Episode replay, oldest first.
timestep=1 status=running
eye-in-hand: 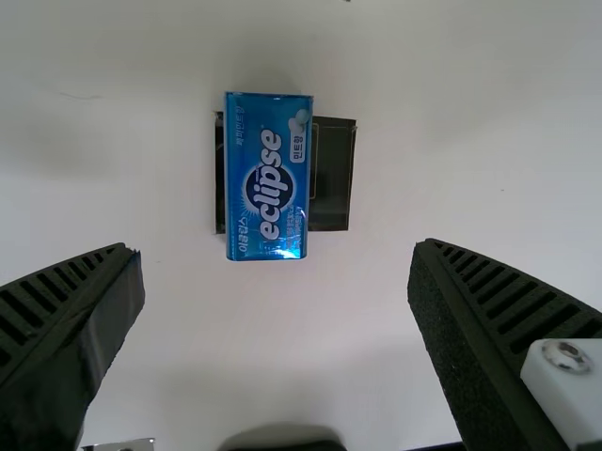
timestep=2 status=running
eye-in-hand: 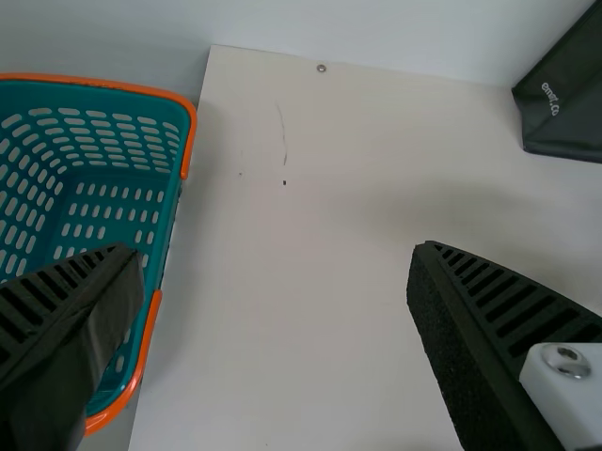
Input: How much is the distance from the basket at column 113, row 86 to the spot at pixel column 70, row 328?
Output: 46.3 centimeters
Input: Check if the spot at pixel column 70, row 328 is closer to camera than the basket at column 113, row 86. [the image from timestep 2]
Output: Yes
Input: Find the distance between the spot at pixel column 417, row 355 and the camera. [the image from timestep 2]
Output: 41.5 centimeters
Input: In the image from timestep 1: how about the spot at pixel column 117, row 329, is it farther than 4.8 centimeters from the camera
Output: Yes
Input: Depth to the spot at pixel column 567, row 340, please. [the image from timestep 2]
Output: 7.0 centimeters
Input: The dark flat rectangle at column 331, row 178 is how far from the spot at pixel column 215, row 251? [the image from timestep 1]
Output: 7.1 centimeters
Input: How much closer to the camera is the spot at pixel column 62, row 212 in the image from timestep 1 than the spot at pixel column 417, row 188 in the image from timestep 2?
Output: 33.5 centimeters
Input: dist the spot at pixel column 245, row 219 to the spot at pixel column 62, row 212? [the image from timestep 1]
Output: 8.6 centimeters
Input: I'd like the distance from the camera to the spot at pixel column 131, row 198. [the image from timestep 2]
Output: 59.4 centimeters
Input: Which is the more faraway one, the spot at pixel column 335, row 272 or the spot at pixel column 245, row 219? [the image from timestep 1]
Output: The spot at pixel column 335, row 272
